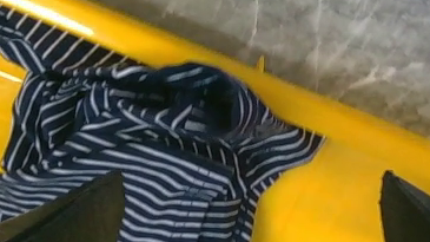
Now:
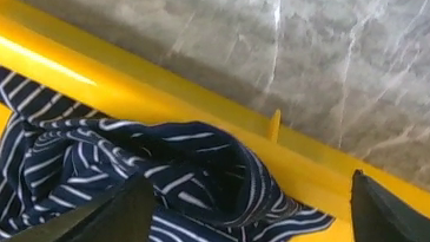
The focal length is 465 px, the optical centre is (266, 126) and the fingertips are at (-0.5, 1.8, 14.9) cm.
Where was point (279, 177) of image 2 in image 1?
[267, 100]
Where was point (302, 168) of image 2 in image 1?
[287, 94]
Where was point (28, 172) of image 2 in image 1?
[46, 123]
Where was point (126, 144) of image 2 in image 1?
[135, 83]
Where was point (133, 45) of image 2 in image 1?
[132, 8]
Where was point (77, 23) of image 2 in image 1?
out of view
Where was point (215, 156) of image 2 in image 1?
[209, 87]
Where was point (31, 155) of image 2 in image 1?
[48, 107]
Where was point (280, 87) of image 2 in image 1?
[262, 39]
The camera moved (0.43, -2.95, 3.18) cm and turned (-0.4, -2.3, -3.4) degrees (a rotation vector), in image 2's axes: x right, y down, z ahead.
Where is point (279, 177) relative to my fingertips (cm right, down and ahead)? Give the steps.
Match in image 1: (267, 100)
Lens distortion: small
With the camera's turn undone = (267, 100) rotated by (0.4, 2.3, 3.4) degrees = (287, 97)
Parallax in y = 97 − 177 = -80 px
Pixels from centre = 97 − 126 = -29 px
Depth = (focal length × move down − pixels from centre × move ahead) ÷ parallax = (465 × (-2.95) − (-29) × 3.18) ÷ (-80) = (-1371.75 − (-92.22)) ÷ (-80) = -1279.53 ÷ (-80) = 16.0 cm
Right of the camera = (x − centre x) × depth ÷ focal length = (279 − 266) × 16.0 ÷ 465 = 0.4 cm
Down from the camera = (y − centre y) × depth ÷ focal length = (177 − 126) × 16.0 ÷ 465 = 1.8 cm
Offset = (right, down, depth) − fingertips = (0.4, 1.8, 16.0) − (-0.5, 1.8, 14.9) = (0.9, 0.0, 1.1) cm
Between the fingers? maybe
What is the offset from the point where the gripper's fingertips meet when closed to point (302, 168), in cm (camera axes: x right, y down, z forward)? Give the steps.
Match in image 1: (287, 94)
Lens distortion: small
With the camera's turn undone = (287, 94) rotated by (0.4, 2.3, 3.4) degrees = (308, 93)
Parallax in y = 93 − 168 = -75 px
Pixels from centre = 93 − 126 = -33 px
Depth = (focal length × move down − pixels from centre × move ahead) ÷ parallax = (465 × (-2.95) − (-33) × 3.18) ÷ (-75) = (-1371.75 − (-104.94)) ÷ (-75) = -1266.81 ÷ (-75) = 16.9 cm
Right of the camera = (x − centre x) × depth ÷ focal length = (302 − 266) × 16.9 ÷ 465 = 1.3 cm
Down from the camera = (y − centre y) × depth ÷ focal length = (168 − 126) × 16.9 ÷ 465 = 1.5 cm
Offset = (right, down, depth) − fingertips = (1.3, 1.5, 16.9) − (-0.5, 1.8, 14.9) = (1.8, -0.3, 2.0) cm
Between the fingers? maybe
